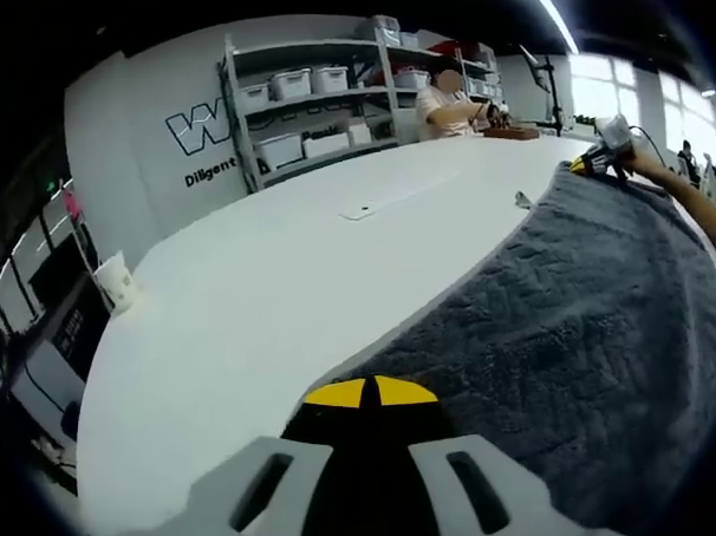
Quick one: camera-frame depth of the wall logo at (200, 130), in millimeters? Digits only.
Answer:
1787
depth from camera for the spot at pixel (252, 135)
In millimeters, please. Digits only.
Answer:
2111
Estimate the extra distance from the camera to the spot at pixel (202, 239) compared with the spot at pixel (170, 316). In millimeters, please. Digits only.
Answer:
244
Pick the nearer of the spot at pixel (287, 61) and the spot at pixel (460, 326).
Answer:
spot at pixel (460, 326)
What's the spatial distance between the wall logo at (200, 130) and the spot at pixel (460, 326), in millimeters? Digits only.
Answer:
2672
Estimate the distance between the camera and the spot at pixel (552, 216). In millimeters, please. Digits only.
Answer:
222
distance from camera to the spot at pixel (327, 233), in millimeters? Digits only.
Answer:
309
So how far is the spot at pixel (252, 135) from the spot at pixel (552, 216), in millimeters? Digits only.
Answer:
2631
